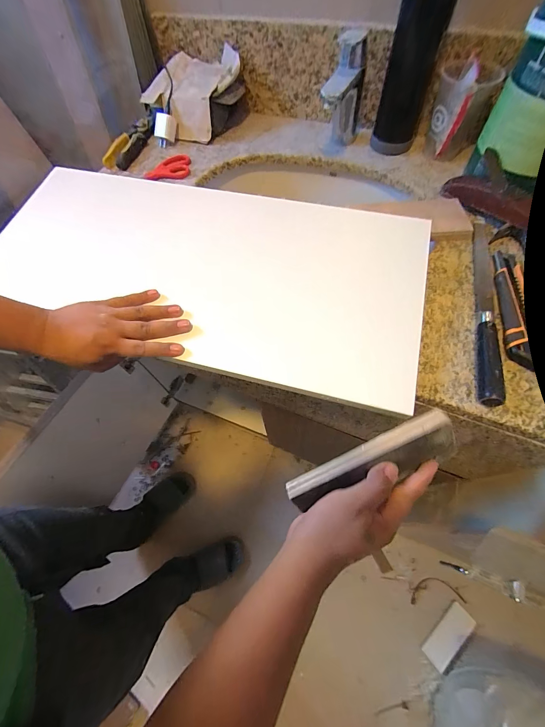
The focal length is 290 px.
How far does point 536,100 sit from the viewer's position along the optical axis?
0.375 meters

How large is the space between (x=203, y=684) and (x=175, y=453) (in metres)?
1.066

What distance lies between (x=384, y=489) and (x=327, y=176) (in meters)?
0.628

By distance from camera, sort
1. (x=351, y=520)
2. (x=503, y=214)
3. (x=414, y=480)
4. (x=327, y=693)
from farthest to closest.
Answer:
(x=327, y=693) → (x=503, y=214) → (x=414, y=480) → (x=351, y=520)

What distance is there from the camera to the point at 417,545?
100.0 centimetres

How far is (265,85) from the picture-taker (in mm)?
642

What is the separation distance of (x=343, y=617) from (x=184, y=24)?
1.683m

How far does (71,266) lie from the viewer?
657 mm

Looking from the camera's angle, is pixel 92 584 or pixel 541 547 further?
pixel 92 584

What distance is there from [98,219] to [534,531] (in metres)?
0.885

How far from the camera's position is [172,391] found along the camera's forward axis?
3.676ft

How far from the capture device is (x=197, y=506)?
109.5 centimetres

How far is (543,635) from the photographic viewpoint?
97.4 centimetres

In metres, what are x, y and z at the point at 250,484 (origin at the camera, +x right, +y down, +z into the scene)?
(-0.085, 0.475, 1.127)

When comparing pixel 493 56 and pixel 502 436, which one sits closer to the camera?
pixel 502 436

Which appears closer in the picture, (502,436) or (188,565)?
(502,436)

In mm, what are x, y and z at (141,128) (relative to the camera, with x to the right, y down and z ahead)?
(-297, -533, 651)

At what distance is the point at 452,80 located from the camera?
0.510m

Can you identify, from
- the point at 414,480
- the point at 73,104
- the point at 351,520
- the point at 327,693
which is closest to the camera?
the point at 351,520

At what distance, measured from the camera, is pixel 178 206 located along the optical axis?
1.753 feet

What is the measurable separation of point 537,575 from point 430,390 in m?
0.296

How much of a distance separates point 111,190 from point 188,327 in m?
0.377

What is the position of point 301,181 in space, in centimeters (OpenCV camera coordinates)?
(6.5, -41.0, 64.5)
